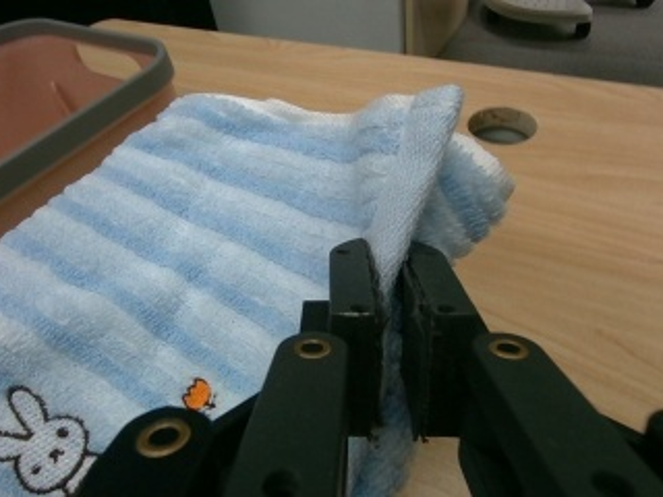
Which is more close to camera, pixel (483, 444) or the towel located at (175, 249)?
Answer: Pixel (483, 444).
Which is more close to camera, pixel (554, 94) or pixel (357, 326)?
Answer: Pixel (357, 326).
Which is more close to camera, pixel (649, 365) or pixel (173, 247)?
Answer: Pixel (173, 247).
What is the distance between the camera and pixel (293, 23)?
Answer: 1.517m.
